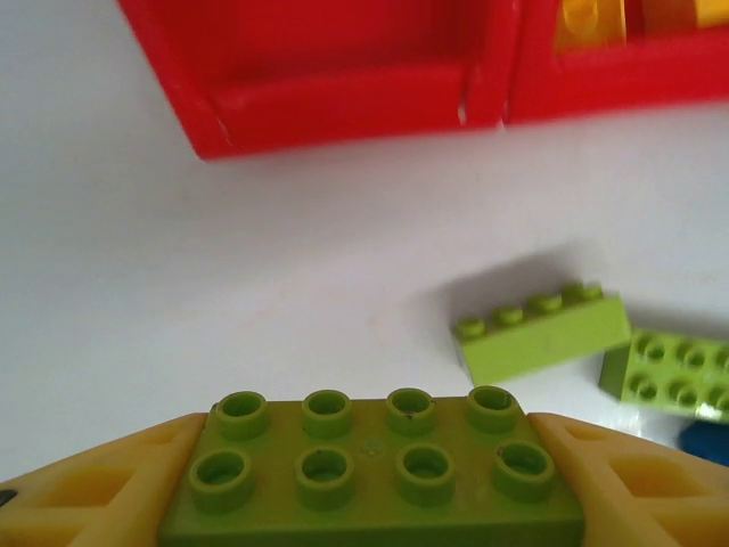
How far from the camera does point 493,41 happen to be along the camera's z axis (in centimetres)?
14.2

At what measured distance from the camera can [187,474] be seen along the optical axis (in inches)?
2.94

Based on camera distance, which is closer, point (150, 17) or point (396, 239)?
point (150, 17)

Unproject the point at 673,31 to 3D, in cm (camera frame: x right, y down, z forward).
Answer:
(12.2, -9.5, 17.5)

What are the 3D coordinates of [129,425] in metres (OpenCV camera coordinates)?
(-0.113, 0.073, 0.212)

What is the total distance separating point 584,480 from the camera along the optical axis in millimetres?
68

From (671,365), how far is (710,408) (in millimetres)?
23

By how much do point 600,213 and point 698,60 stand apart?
6.5 cm

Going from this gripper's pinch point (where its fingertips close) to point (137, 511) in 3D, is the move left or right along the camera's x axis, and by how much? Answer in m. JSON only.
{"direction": "left", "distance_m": 0.033}

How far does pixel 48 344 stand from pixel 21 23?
15.0 centimetres

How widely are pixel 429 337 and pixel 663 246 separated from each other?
11.1 cm

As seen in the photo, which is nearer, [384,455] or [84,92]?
[384,455]

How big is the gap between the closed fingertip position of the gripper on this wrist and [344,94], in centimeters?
11.8

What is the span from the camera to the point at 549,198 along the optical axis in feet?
0.651

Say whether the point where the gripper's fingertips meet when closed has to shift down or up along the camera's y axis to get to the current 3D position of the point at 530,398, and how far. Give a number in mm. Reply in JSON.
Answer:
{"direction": "down", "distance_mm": 22}

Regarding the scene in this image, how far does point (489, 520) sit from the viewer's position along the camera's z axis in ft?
0.208

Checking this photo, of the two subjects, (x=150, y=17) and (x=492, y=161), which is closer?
(x=150, y=17)

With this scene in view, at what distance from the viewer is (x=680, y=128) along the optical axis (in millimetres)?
195

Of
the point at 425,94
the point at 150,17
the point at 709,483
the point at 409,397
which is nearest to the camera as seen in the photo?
the point at 709,483

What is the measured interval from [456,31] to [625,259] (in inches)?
4.90

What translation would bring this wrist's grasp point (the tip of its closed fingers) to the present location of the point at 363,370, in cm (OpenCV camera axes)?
(-0.2, 1.0, 11.2)

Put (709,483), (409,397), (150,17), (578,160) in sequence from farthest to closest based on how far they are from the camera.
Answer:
(578,160) > (150,17) > (409,397) > (709,483)

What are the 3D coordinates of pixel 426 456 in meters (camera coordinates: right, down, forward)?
(0.010, 0.029, 0.071)

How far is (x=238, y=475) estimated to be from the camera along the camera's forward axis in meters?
0.066

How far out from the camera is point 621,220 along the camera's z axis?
0.648 feet

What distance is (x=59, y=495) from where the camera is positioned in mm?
66

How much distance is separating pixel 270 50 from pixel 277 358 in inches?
5.46
